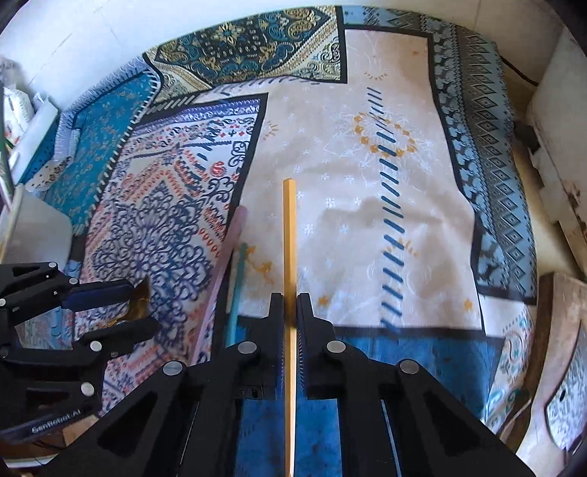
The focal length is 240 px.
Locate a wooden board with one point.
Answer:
(561, 354)

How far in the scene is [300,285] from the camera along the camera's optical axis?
0.450 ft

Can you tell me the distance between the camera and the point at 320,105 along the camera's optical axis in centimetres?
18.0

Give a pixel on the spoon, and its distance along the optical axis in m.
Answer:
[139, 300], 0.145 m

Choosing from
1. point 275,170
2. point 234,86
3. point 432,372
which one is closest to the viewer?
point 432,372

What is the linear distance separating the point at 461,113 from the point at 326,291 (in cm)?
21.7

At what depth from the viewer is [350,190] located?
15.1 cm

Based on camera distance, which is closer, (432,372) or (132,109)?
(432,372)

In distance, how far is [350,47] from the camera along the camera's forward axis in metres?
0.183

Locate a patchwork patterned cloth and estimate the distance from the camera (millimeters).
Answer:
(388, 105), 177 millimeters

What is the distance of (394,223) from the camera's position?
14.0 centimetres

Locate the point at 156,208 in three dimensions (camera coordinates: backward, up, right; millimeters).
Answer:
(-170, 25, -112)

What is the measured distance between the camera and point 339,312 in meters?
0.130

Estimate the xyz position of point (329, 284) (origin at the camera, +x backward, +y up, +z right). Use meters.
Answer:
(-0.135, -0.027, 0.021)

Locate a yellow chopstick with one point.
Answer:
(289,227)

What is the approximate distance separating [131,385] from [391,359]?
0.189 m

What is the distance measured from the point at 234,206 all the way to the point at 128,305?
115 millimetres

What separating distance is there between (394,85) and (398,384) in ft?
0.801

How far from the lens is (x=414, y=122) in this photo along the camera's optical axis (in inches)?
6.63

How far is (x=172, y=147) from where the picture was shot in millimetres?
191

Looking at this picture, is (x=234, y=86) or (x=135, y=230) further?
(x=234, y=86)
